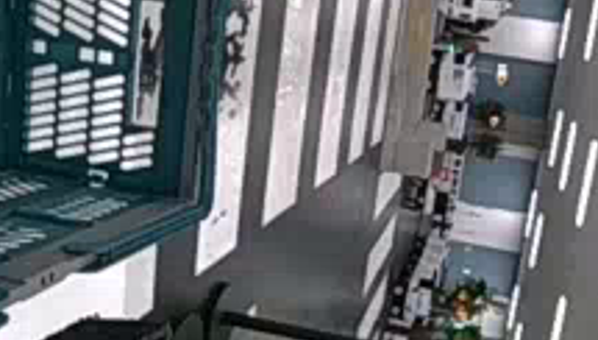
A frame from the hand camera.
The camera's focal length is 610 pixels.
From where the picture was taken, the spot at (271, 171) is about 3.3 m away.
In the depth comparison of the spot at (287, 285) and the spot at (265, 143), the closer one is the spot at (265, 143).
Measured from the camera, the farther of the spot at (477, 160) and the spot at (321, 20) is the spot at (477, 160).
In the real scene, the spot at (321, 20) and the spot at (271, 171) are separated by 1.0 m, point to point.
